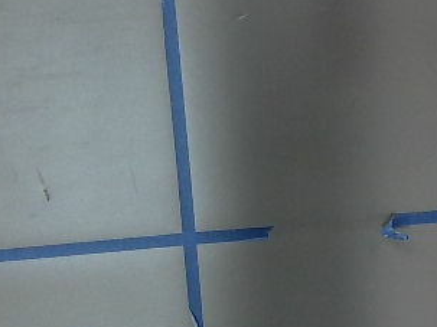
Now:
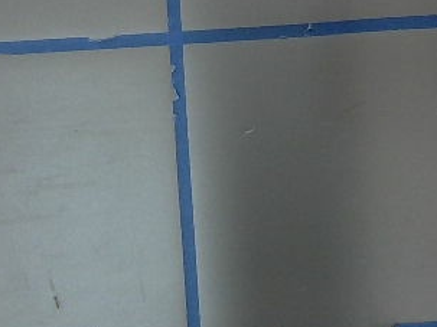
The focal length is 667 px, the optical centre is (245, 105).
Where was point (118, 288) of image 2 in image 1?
[110, 181]
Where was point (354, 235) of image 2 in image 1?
[351, 125]
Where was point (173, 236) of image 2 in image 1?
[164, 128]
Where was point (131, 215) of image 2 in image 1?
[120, 106]
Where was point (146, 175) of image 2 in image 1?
[134, 64]
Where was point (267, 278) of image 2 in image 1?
[262, 169]
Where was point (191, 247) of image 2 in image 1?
[183, 138]
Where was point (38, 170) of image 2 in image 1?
[20, 60]
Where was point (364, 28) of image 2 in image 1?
out of view
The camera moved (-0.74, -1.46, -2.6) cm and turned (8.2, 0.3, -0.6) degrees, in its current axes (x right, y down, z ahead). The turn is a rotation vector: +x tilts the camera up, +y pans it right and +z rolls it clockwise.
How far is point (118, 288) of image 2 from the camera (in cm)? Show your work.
Same point in image 1: (110, 181)
Lens distortion: small
Without the rotation = (110, 181) rotated by (-8.2, -0.3, 0.6) degrees = (101, 279)
Parallax in x = 101 - 118 = -17 px
Pixels from centre = 101 - 245 = -144 px
Depth = (focal length × move right - pixels from centre × move ahead) / parallax = (667 × (-0.74) - (-144) × (-2.6)) / (-17) = (-493.58 - 374.4) / (-17) = -867.98 / (-17) = 51.1 cm
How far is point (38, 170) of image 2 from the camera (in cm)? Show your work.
Same point in image 1: (20, 60)
Lens distortion: small
Without the rotation = (20, 60) rotated by (-8.2, -0.3, 0.6) degrees = (16, 153)
Parallax in x = 16 - 38 = -22 px
Pixels from centre = 16 - 245 = -229 px
Depth = (focal length × move right - pixels from centre × move ahead) / parallax = (667 × (-0.74) - (-229) × (-2.6)) / (-22) = (-493.58 - 595.4) / (-22) = -1088.98 / (-22) = 49.5 cm
